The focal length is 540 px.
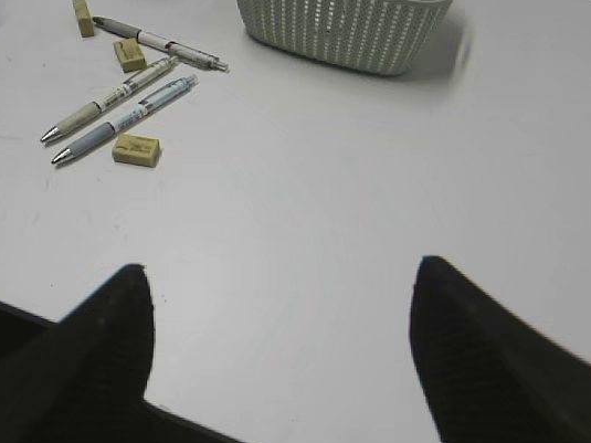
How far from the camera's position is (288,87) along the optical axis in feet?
1.614

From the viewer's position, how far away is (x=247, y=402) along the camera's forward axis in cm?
33.1

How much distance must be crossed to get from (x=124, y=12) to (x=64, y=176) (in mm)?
213

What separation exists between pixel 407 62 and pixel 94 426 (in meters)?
0.461

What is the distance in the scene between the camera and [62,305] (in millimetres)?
358

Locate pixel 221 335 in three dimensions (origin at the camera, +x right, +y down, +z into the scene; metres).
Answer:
(-0.047, 0.073, 0.353)

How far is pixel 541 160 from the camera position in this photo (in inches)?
18.06

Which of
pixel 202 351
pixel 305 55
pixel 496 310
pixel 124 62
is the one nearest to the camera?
pixel 496 310

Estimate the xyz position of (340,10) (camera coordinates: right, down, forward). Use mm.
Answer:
(38, -179, 452)

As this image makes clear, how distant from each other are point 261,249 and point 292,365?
0.282 feet

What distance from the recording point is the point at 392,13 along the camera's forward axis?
17.40 inches

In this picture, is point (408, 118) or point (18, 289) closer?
point (18, 289)

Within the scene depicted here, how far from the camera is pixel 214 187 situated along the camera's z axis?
0.419 metres

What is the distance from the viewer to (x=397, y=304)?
0.373m

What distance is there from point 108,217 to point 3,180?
89 millimetres

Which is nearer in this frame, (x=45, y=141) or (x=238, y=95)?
(x=45, y=141)

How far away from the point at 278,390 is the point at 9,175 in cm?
26.1

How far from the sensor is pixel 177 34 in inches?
20.62

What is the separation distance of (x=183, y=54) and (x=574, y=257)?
0.370 m

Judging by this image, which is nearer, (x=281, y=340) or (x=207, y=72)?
(x=281, y=340)

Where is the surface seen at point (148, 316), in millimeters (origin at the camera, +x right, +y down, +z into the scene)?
(-31, 20, 117)

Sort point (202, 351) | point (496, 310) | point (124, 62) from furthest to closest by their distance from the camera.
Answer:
point (124, 62) → point (202, 351) → point (496, 310)

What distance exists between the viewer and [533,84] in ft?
1.696
